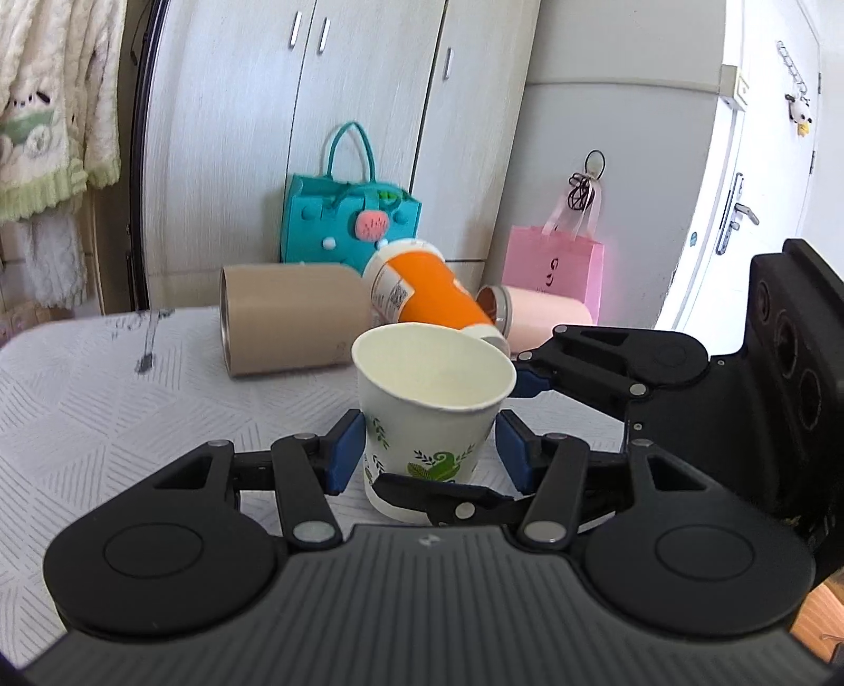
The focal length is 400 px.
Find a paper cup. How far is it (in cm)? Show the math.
Position in the image: (452, 382)
Opposite edges: (358, 391), (479, 449)
Apparent size = √((479 − 358)² + (449 − 391)²) = 134 px
True size ≈ 5.5 cm
Distance from the camera = focal length × true size ÷ apparent size = 400 × 5.5 ÷ 134 = 16.4 cm
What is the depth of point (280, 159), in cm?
83.6
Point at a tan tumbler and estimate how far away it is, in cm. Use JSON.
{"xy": [283, 315], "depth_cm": 24.2}
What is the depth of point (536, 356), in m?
0.19
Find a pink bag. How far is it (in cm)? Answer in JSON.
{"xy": [546, 258], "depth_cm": 102.3}
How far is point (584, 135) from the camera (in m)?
0.95
